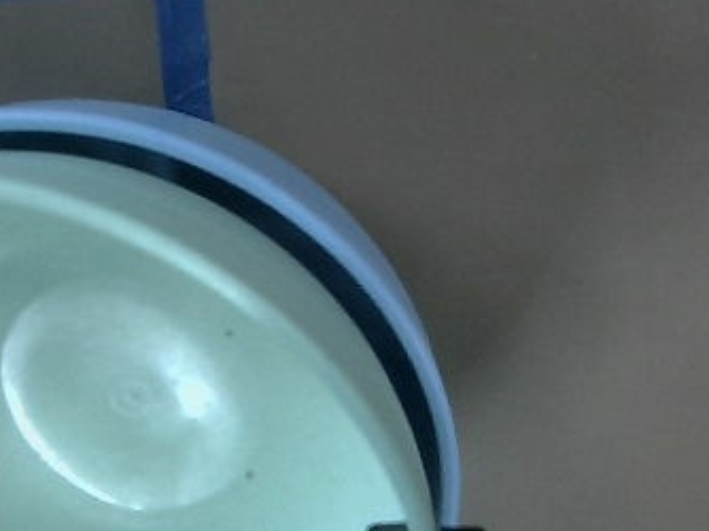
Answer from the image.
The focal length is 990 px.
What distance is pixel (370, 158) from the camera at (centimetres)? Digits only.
20.5
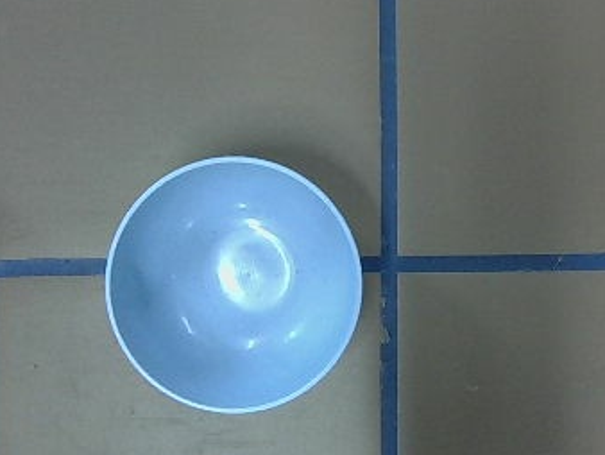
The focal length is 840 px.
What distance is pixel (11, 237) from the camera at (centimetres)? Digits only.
50.2
